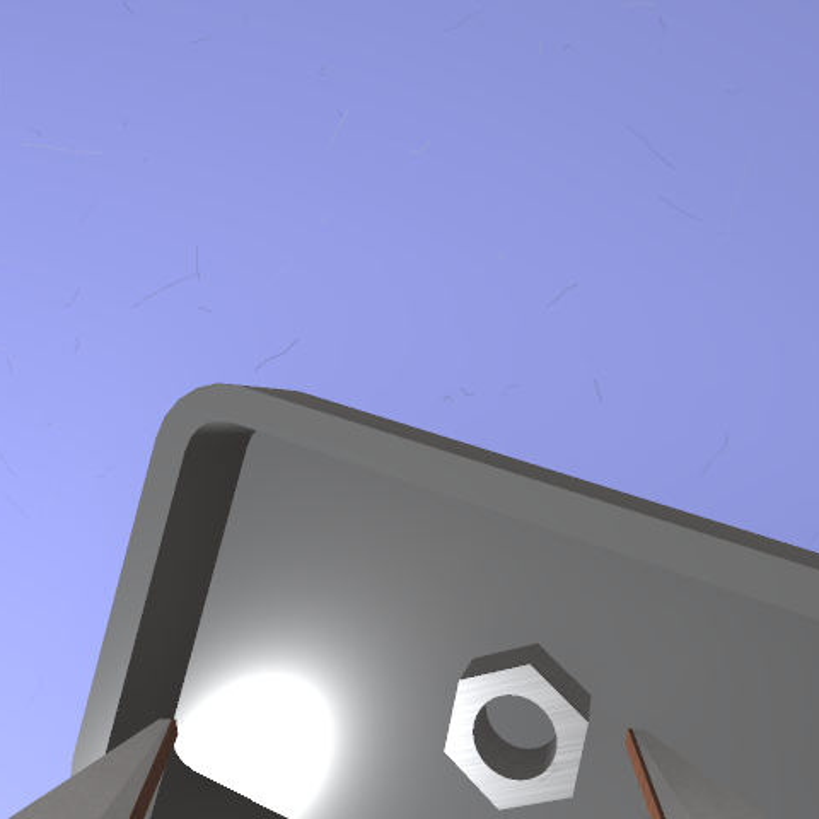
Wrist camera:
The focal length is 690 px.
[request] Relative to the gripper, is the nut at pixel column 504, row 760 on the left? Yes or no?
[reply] no
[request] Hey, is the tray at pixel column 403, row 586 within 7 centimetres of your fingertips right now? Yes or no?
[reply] yes
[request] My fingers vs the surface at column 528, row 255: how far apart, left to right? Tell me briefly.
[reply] My estimate is 2.7 centimetres right.
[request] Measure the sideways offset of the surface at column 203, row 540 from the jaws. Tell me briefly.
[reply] 4.7 centimetres left, roughly.
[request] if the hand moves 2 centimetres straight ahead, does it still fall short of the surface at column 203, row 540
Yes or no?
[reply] yes
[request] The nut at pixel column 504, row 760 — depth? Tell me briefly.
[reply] 14.1 centimetres, roughly.
